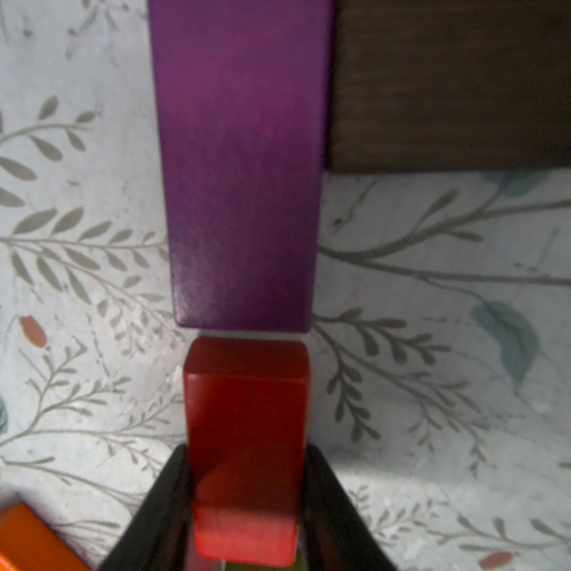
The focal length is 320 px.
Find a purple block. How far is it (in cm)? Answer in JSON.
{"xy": [240, 54], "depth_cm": 5.0}
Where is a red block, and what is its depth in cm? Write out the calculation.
Pixel: (246, 377)
Endpoints: (188, 449), (303, 454)
Size in pixels = √((303 - 188)² + (454 - 449)²) = 115 px
Actual size ≈ 2.8 cm
Depth = focal length · actual size / size in pixels = 320 · 2.8 / 115 = 7.8 cm
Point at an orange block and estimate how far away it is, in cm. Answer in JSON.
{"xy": [12, 542], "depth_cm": 10.5}
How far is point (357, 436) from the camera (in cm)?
9.1
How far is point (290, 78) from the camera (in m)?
0.050
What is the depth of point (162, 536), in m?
0.064
